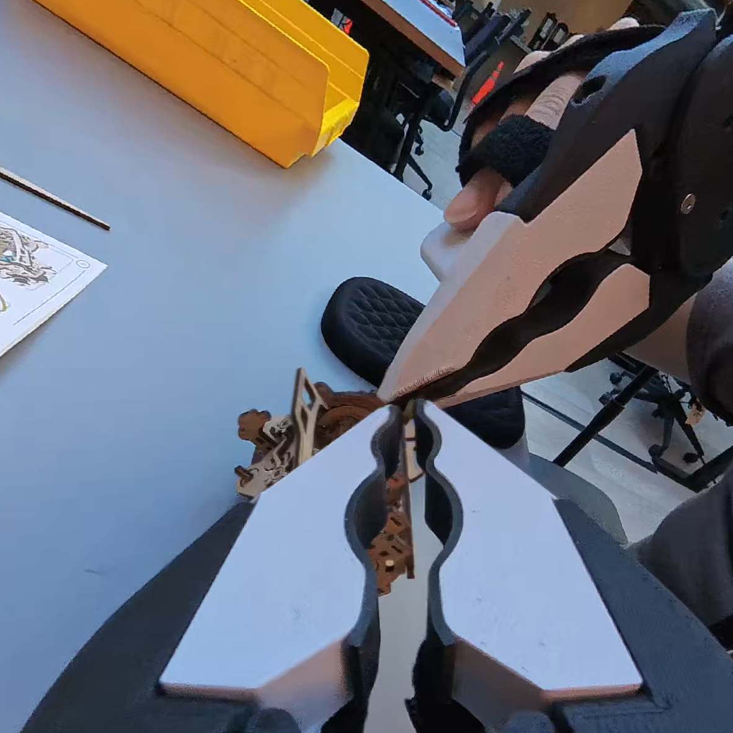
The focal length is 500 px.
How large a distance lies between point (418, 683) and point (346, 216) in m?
0.467

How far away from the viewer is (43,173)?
13.88 inches

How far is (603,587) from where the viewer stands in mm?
69

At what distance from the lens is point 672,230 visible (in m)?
0.165

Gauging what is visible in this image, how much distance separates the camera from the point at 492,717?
0.062 meters

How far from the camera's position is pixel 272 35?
19.46 inches

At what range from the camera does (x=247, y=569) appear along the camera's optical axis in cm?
7.9

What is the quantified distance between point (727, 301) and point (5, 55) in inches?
22.14

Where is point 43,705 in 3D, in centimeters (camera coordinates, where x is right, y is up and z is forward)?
(-4.0, -4.3, 6.0)

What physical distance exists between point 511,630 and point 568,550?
20 mm

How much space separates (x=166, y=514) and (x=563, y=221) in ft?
0.618

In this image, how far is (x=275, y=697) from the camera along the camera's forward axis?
5.9 cm

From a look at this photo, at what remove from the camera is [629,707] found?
0.052m

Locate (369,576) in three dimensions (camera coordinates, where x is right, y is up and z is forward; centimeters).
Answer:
(0.1, -3.4, 7.5)

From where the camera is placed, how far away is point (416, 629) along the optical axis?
225mm

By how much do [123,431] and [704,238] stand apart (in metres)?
0.246

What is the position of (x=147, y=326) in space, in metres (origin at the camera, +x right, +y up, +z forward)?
(-0.117, 0.017, 0.296)

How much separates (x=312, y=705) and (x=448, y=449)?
0.059m
